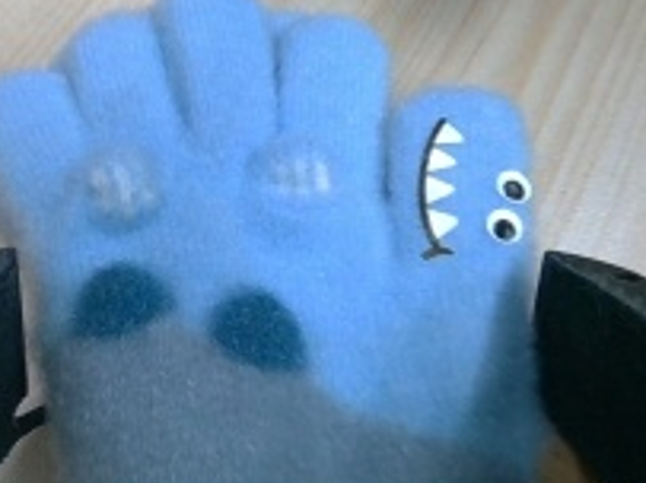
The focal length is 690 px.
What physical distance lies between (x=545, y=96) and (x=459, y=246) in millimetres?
75

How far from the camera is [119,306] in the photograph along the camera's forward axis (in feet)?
0.264

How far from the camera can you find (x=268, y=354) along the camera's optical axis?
0.080 meters

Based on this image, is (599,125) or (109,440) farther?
(599,125)

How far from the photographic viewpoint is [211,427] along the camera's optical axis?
0.074 metres

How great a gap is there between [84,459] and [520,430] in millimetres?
51

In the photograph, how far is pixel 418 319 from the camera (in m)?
0.087

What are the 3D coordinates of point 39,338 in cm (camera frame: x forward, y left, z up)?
(8.2, 3.5, -1.2)

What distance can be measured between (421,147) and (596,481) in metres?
0.048

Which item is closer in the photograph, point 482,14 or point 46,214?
point 46,214

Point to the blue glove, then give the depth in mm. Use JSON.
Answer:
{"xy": [259, 214], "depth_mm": 90}

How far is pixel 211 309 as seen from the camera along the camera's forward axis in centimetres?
8.2

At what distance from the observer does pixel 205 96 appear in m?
0.099

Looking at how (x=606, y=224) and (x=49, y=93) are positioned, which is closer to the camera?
(x=49, y=93)

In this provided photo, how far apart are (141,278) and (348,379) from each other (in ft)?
0.091

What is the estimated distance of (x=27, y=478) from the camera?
0.324 ft

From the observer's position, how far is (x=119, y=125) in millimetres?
95

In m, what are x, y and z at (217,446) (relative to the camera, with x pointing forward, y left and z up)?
(0.074, 0.011, -0.022)
